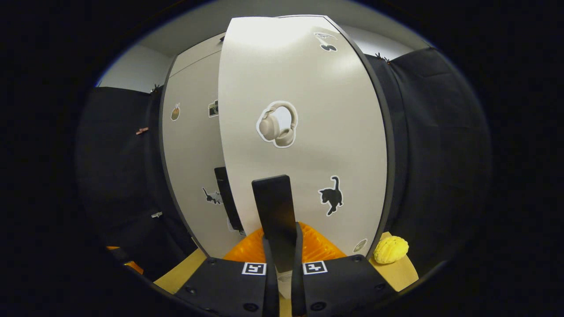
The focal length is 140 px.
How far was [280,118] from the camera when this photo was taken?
5.00 inches

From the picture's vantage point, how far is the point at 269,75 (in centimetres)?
11.9

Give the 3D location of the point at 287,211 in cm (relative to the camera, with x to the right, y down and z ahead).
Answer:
(0.3, 4.4, 10.4)

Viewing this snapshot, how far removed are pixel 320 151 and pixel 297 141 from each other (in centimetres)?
2.7

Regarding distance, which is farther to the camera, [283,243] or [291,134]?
[291,134]

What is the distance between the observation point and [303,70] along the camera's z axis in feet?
0.414

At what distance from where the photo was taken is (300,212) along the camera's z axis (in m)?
0.145

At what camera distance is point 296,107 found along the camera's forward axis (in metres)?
0.129

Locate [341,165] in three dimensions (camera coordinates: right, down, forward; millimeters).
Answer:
(66, 4, 149)

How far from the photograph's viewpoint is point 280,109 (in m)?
0.126

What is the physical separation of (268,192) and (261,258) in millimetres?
56

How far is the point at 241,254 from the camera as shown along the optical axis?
76mm

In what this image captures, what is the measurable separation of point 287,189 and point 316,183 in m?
0.053

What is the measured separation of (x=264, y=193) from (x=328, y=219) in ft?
0.342

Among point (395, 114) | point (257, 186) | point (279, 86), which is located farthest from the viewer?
point (395, 114)

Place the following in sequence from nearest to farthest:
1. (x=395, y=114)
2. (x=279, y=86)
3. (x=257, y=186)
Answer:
(x=257, y=186) → (x=279, y=86) → (x=395, y=114)

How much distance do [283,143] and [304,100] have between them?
0.183 ft

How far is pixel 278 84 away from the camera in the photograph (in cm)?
12.2

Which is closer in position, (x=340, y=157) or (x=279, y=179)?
(x=279, y=179)

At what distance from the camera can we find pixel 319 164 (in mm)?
142

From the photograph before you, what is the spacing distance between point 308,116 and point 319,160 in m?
0.052

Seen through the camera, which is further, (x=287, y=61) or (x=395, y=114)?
(x=395, y=114)

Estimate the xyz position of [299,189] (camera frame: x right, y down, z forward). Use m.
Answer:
(0.017, 0.032, 0.140)
